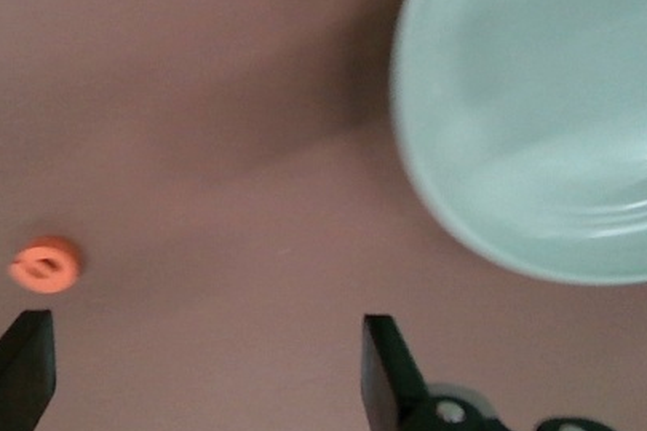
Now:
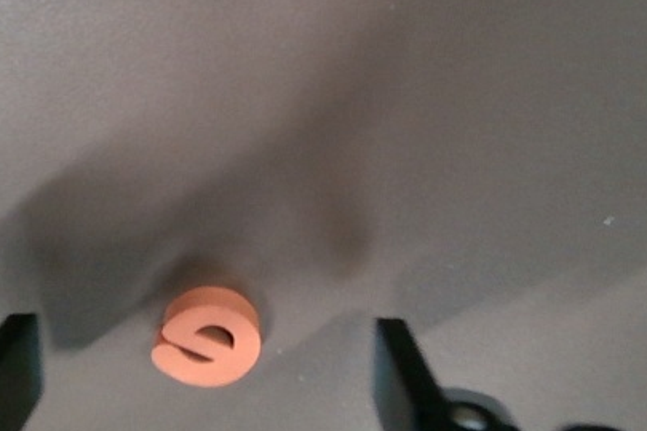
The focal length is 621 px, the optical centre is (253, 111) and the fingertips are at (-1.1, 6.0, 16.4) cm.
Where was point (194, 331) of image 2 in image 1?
[36, 260]
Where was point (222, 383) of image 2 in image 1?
[52, 291]
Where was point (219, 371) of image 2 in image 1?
[50, 284]
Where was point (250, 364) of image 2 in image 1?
[70, 283]
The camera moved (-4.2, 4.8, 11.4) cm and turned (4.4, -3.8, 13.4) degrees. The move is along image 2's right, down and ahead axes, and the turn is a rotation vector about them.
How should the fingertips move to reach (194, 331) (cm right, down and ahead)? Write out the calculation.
Match in image 1: (36, 260)
Lens distortion: small
With the camera's turn undone = (36, 260) rotated by (-4.4, 3.8, -13.4) degrees = (122, 350)
Parallax in x = 122 - 194 = -72 px
Pixels from centre = 122 - 253 = -131 px
Depth = (focal length * move right - pixels from centre * move ahead) / parallax = (621 * (-4.2) - (-131) * 11.4) / (-72) = (-2608.2 - (-1493.4)) / (-72) = -1114.8 / (-72) = 15.5 cm
Right of the camera = (x - centre x) * depth / focal length = (194 - 253) * 15.5 / 621 = -1.5 cm
Down from the camera = (y - centre y) * depth / focal length = (331 - 111) * 15.5 / 621 = 5.5 cm
Offset = (right, down, depth) - fingertips = (-1.5, 5.5, 15.5) - (-1.1, 6.0, 16.4) = (-0.4, -0.5, -0.9) cm
Would closing now pinch that exact spot? yes
